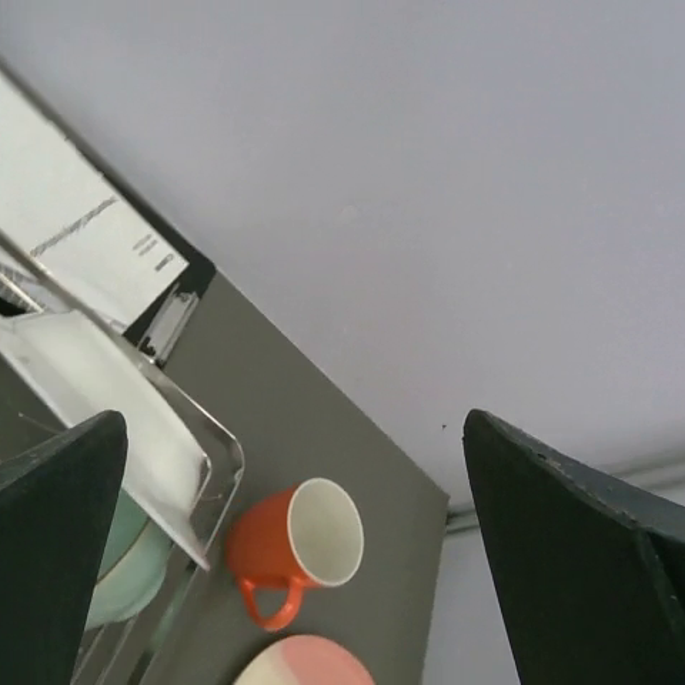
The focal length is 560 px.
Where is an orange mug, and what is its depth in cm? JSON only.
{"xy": [291, 557], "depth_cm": 41.3}
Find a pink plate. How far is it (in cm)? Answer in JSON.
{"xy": [301, 660], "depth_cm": 49.2}
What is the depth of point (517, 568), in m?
0.113
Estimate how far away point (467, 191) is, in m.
0.490
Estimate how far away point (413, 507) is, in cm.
69.7
